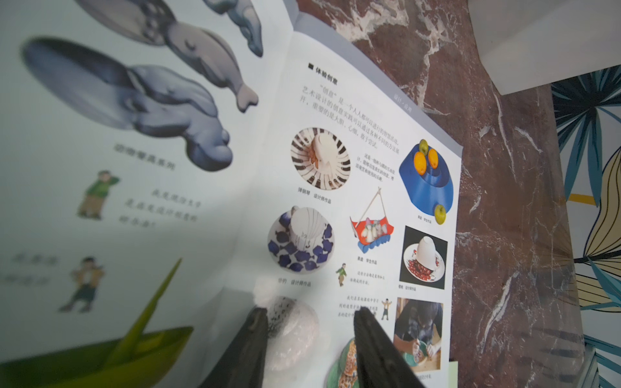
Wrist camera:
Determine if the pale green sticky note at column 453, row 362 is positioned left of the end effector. Nope.
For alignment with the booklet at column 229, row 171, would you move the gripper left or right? Left.
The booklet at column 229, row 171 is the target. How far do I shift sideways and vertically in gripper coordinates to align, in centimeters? 3.5 centimeters to the left and 5.3 centimeters up.
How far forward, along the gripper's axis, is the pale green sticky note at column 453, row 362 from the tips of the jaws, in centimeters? Approximately 3.7 centimeters.
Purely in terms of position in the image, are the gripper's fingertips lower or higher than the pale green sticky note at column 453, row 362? Higher.
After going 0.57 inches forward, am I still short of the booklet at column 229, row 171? Yep.
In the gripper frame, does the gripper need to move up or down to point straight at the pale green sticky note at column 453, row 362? Down.
